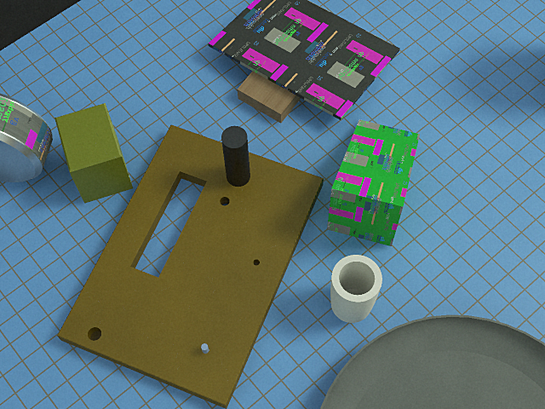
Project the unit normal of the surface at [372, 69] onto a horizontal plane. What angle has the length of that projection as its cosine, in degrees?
80

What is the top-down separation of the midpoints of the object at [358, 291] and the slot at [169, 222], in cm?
15

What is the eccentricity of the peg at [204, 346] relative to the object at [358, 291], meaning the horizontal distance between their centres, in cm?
11

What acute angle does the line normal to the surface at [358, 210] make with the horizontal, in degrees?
0

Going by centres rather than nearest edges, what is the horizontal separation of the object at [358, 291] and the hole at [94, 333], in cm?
19

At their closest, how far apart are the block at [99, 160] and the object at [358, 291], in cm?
18

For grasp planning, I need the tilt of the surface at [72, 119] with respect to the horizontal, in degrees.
0

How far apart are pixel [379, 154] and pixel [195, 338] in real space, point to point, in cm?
19

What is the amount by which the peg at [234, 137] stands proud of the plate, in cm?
6

